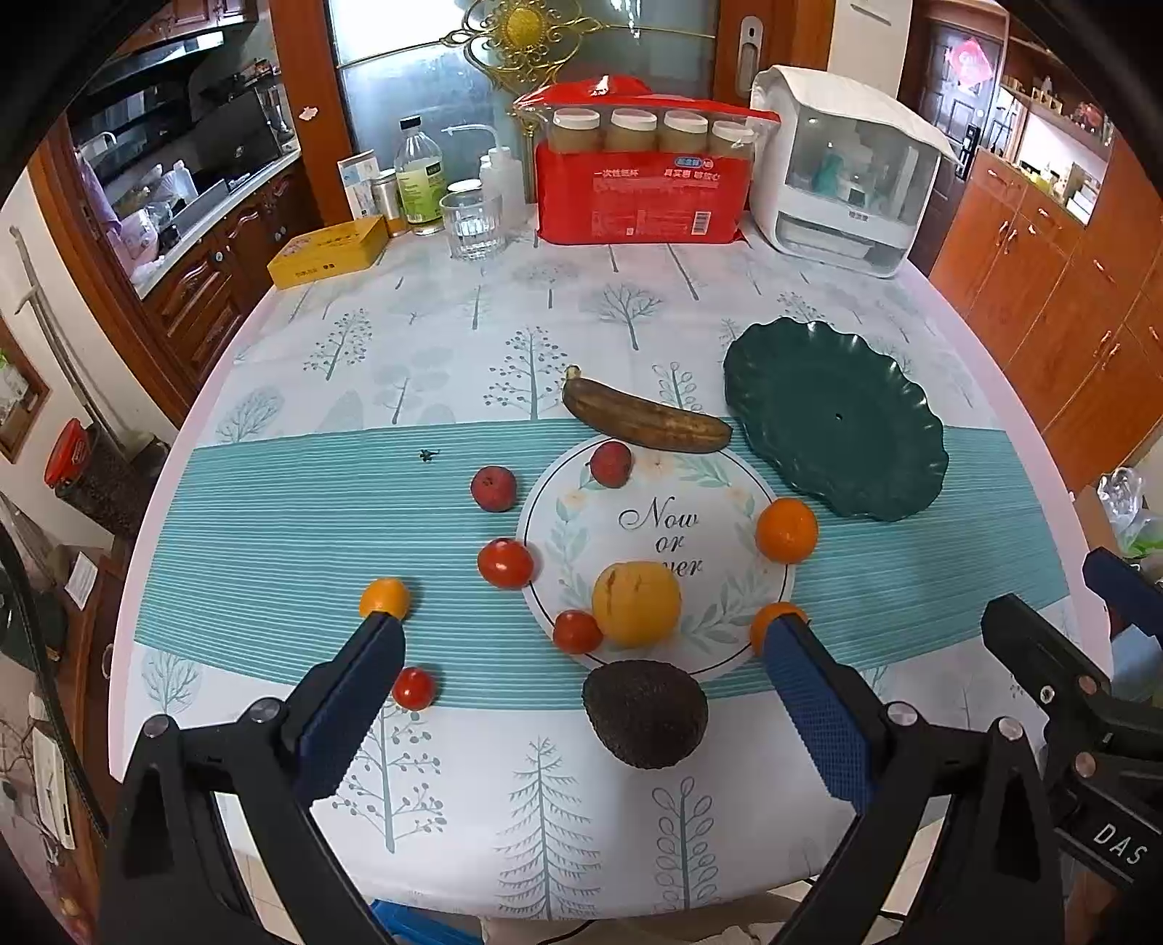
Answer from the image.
Of the pair the avocado and the yellow fruit at (636, 608), the one farther out is the yellow fruit.
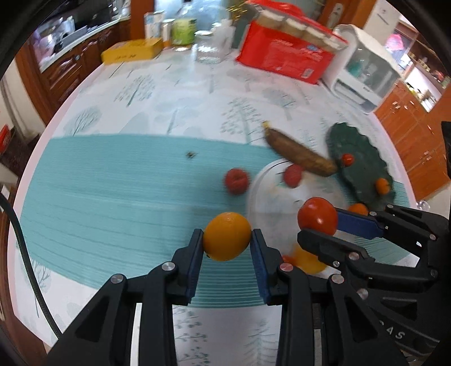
Of the pair the bigger yellow-orange fruit at (227, 233) and the dark green scalloped plate, the one farther out is the dark green scalloped plate.
